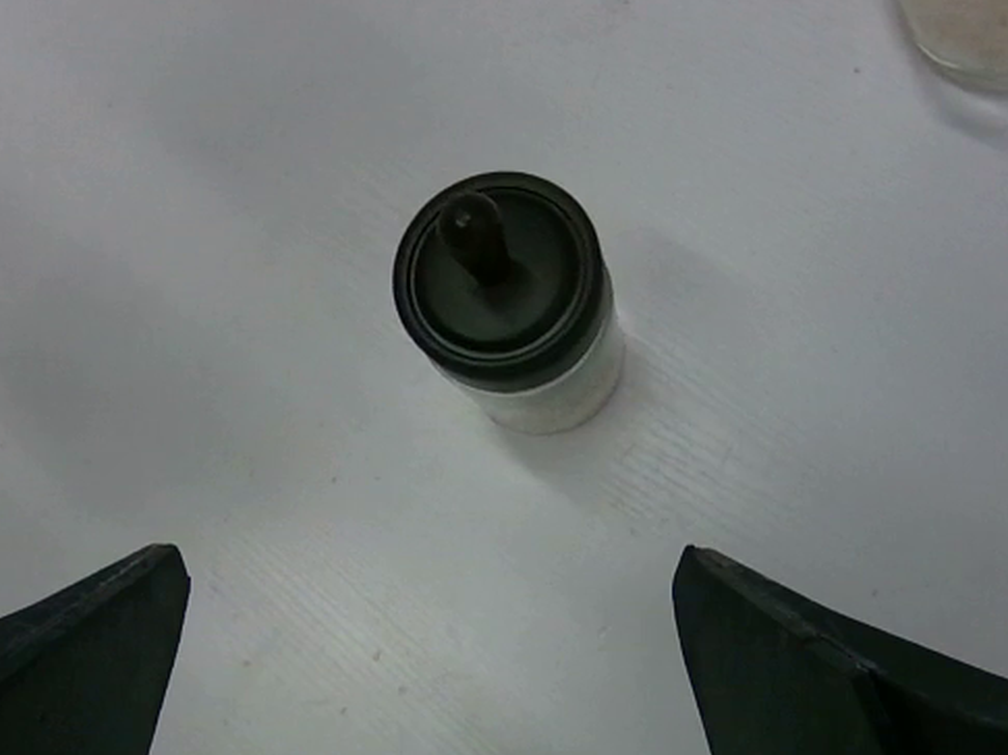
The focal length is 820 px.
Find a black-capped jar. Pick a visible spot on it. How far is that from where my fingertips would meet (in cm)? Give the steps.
Where the fingertips would meet: pixel (424, 563), depth ~ 14.9 cm
Black-capped jar: pixel (502, 285), depth ~ 22.8 cm
Ahead = object depth - fingertip depth = 22.8 - 14.9 = 7.9 cm
Right of the fingertips ~ 2.2 cm
Down from the fingertips ~ -6.6 cm
Straight-line distance = sqrt(ahead**2 + right**2 + down**2) = sqrt(7.9**2 + 2.2**2 + (-6.6)**2) = 10.5 cm
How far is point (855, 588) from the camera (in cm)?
29.5
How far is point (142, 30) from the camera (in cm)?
41.4
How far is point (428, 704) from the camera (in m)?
0.331
